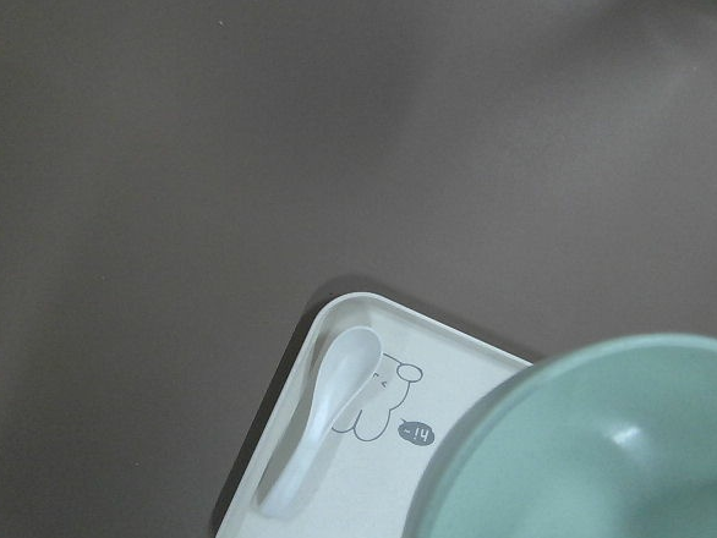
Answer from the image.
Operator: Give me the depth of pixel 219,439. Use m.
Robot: 0.377 metres
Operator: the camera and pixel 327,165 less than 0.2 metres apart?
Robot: No
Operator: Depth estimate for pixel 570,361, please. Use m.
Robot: 0.178 metres
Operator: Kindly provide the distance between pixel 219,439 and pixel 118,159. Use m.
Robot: 0.191 metres
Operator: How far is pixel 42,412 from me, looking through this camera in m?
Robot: 0.353 metres
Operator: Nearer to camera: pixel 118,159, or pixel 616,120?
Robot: Pixel 118,159
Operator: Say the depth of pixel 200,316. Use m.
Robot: 0.367 metres
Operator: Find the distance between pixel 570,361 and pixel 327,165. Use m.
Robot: 0.237 metres
